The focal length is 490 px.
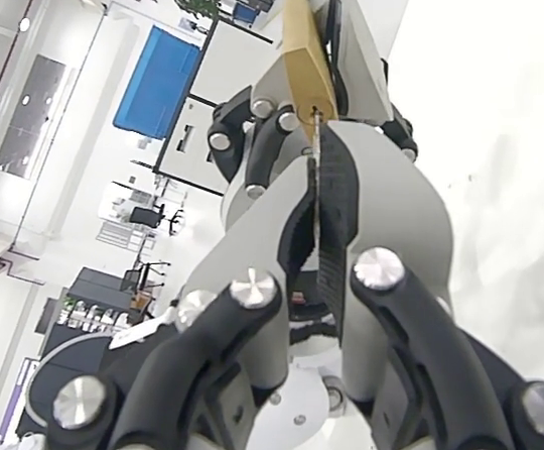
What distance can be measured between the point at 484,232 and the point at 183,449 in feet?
0.943

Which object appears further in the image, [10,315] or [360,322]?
[10,315]

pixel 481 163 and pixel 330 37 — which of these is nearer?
pixel 330 37

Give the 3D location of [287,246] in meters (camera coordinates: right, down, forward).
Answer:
(0.004, 0.004, 0.101)

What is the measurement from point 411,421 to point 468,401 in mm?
12

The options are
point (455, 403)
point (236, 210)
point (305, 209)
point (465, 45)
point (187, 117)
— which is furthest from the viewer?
point (187, 117)

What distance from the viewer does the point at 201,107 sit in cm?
174.8

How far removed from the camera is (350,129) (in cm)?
11.6

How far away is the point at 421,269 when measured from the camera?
97 millimetres

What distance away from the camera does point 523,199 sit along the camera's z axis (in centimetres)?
28.4

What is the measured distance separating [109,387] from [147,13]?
245.26 inches

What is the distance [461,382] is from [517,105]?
11.45 inches

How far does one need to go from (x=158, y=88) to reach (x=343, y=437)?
158.8cm

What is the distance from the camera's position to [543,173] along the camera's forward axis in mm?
273

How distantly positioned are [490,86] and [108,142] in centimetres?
580.9

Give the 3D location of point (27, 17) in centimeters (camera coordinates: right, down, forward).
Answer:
(-281.9, -241.0, 547.5)

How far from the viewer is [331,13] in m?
0.146

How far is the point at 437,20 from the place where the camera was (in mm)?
439

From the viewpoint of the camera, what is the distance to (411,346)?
7.7 centimetres

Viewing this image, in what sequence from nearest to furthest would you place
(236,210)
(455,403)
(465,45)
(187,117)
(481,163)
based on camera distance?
(455,403) → (236,210) → (481,163) → (465,45) → (187,117)

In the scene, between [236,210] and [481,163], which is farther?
[481,163]

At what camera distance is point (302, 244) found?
0.363 ft

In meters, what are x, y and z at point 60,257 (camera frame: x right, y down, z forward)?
(-2.359, 0.354, 5.754)
